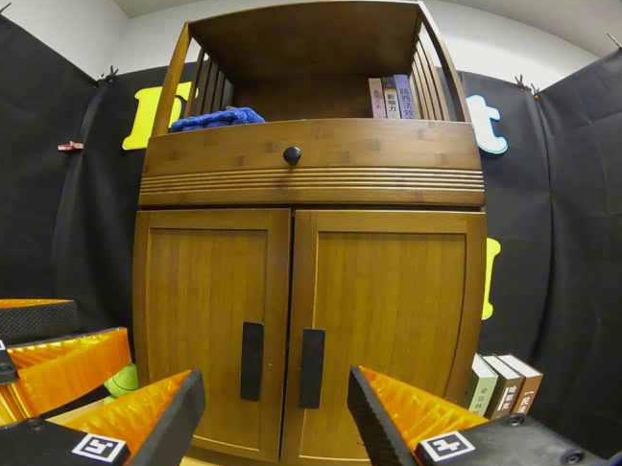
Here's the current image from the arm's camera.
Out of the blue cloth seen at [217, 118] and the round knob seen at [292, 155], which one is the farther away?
The blue cloth.
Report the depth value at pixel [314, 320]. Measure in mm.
About 419 millimetres.
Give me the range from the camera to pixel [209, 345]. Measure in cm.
About 44 centimetres.
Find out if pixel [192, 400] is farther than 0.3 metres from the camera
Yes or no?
No.
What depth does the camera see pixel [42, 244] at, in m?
About 0.76 metres.
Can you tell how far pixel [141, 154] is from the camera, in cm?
About 94 centimetres.
